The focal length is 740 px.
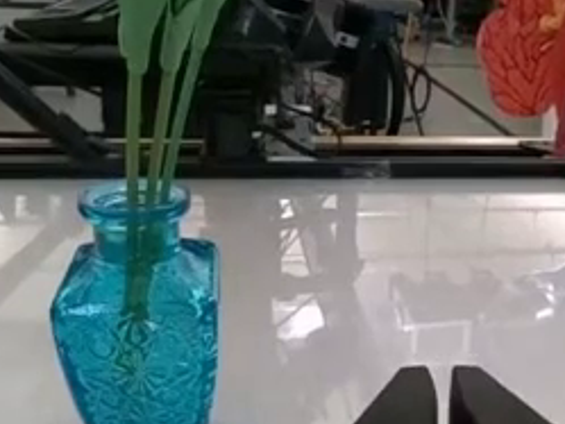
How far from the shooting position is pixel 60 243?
1.855 ft

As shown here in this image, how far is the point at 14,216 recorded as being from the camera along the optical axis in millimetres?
616

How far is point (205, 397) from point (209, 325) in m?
0.034

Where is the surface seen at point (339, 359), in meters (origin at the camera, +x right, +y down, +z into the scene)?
(0.033, 0.086, 0.418)

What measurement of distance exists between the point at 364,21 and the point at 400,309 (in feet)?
0.890

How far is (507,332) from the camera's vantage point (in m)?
0.447

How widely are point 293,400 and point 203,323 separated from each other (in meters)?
0.084

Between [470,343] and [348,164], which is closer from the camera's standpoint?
[470,343]

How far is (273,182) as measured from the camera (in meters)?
0.714

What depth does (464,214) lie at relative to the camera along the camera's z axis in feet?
2.116

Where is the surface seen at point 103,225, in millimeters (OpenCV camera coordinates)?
(-74, 7, 319)

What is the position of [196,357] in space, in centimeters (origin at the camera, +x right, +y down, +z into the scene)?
(-3.7, 6.5, 32.8)

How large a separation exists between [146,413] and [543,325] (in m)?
0.263

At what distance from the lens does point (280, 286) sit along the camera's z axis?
505mm

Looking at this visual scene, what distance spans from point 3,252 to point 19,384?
0.176 metres

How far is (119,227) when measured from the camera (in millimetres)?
319

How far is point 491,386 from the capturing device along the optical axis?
0.093 metres

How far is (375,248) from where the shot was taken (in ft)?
1.872

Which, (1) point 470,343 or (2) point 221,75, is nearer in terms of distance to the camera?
(1) point 470,343

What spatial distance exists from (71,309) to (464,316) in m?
0.257
